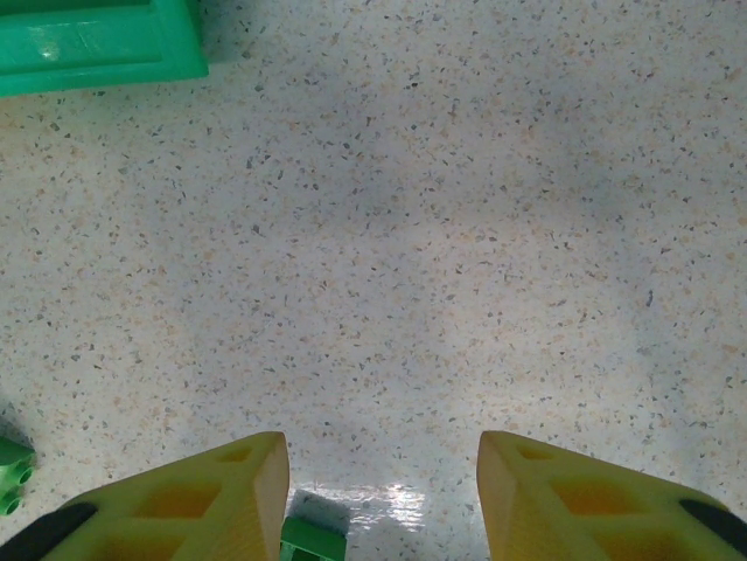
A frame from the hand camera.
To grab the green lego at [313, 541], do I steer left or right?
left
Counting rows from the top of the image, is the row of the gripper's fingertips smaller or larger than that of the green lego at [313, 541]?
smaller
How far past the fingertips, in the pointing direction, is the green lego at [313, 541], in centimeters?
6.7
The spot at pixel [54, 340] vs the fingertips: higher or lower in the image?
higher
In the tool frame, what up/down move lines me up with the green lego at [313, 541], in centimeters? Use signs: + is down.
12.6
